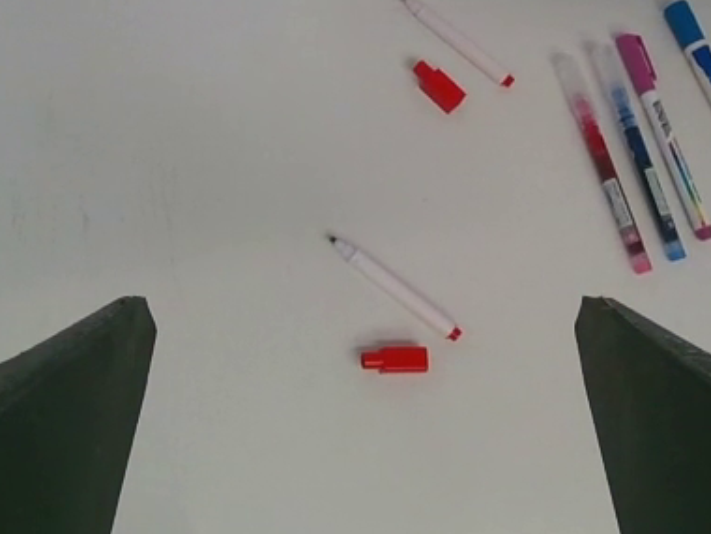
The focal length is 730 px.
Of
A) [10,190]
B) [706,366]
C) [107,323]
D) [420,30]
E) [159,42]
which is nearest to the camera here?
[706,366]

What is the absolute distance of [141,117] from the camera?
390mm

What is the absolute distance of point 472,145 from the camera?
426 millimetres

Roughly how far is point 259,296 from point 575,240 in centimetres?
18.7

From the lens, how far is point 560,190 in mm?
431

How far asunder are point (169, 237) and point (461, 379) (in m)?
0.171

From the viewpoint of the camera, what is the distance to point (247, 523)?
14.05 inches

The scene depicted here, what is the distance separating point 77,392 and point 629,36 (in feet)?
1.447

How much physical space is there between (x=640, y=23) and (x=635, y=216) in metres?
0.137

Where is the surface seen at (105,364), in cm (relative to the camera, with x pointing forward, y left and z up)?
(12.6, 4.3, -1.6)

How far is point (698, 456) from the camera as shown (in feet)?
0.314

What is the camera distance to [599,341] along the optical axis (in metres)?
0.136

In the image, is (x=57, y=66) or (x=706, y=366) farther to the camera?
(x=57, y=66)

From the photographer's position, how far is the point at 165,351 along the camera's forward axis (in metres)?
0.366

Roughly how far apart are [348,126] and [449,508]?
21.3 centimetres

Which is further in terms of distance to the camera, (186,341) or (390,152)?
(390,152)

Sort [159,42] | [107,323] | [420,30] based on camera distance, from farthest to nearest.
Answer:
1. [420,30]
2. [159,42]
3. [107,323]

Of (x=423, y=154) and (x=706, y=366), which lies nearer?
(x=706, y=366)

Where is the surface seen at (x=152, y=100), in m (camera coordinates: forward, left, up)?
(0.394, 0.110, 0.091)

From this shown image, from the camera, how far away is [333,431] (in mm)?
374

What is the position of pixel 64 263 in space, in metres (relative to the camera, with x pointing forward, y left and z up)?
(0.366, 0.145, 0.002)

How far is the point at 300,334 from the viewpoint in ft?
1.251
